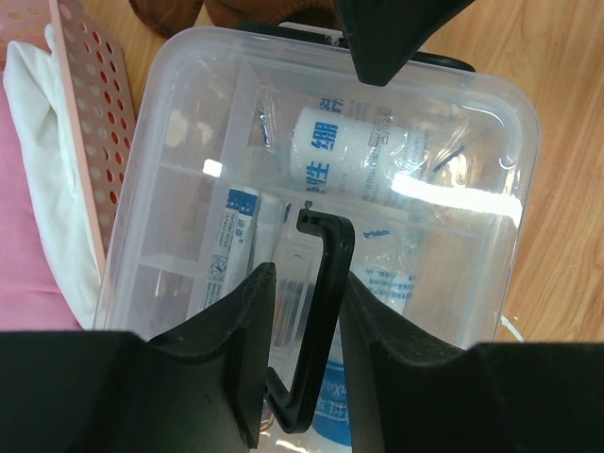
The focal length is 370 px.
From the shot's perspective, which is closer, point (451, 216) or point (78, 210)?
point (451, 216)

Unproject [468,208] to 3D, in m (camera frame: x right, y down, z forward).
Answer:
(0.064, -0.009, 0.145)

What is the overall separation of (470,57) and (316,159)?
0.193 m

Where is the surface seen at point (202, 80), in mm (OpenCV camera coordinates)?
(-47, -66, 162)

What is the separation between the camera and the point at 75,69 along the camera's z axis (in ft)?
0.749

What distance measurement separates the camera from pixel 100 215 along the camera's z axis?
8.84 inches

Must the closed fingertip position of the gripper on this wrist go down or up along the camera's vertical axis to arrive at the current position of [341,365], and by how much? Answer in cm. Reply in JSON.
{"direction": "down", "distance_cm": 3.7}

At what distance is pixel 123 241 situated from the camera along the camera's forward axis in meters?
0.169

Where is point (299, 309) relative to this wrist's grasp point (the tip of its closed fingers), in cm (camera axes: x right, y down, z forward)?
(-0.3, 1.5, 0.5)

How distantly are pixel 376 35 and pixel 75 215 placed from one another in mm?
200

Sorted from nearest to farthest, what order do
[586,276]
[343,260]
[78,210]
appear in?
[343,260] < [78,210] < [586,276]

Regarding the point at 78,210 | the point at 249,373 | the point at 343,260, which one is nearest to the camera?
the point at 249,373

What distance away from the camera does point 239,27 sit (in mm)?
158

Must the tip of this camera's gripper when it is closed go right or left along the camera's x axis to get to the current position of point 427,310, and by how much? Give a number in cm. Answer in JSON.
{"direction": "right", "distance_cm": 4.9}

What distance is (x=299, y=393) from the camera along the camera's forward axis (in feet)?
0.381

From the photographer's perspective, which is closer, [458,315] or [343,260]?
[343,260]

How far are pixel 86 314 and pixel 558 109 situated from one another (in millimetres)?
347

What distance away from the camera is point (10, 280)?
22.4cm

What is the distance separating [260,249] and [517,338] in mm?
218

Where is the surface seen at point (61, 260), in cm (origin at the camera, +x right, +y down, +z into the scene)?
(-14.8, 1.9, 21.9)

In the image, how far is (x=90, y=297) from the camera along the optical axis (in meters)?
0.218

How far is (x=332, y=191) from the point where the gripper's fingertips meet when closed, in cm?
3.6

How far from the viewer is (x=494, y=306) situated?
0.145 metres

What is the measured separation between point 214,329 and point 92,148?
0.666ft

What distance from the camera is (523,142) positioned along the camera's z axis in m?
0.144

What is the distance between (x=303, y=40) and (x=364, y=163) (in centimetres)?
5.9
